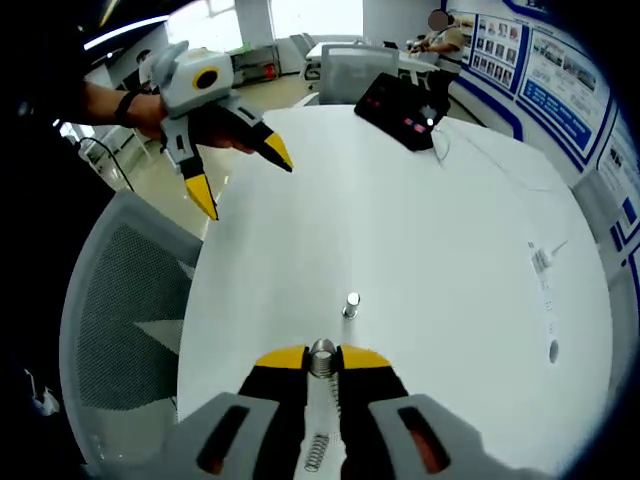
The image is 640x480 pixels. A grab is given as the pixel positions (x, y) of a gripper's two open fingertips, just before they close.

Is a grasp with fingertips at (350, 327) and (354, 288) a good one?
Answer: Yes

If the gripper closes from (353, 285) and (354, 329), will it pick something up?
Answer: Yes

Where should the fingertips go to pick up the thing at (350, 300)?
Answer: [[339, 328], [364, 287]]

